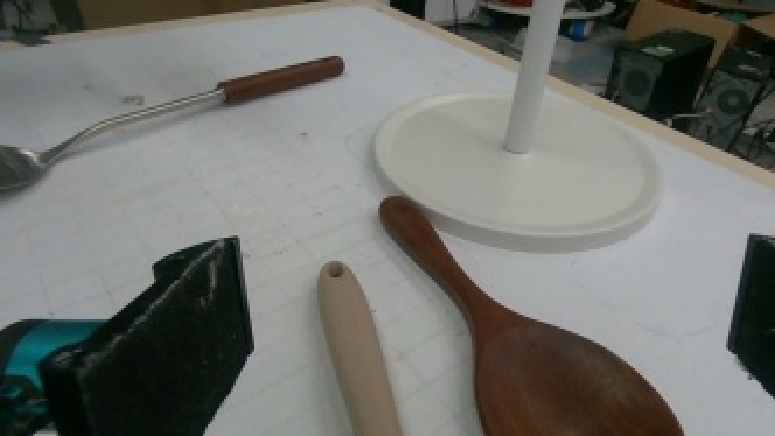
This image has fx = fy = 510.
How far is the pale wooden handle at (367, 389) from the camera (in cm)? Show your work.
Real span ≈ 1.8 cm
Edge pixels: (344, 397), (388, 384)
Apparent span = √((388 - 344)² + (397 - 384)²) = 46 px
Distance from the camera = focal length × real span / apparent span = 510 × 1.8 / 46 = 20.0 cm
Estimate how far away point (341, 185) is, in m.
0.34
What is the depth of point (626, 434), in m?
0.19
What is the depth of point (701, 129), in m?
1.58
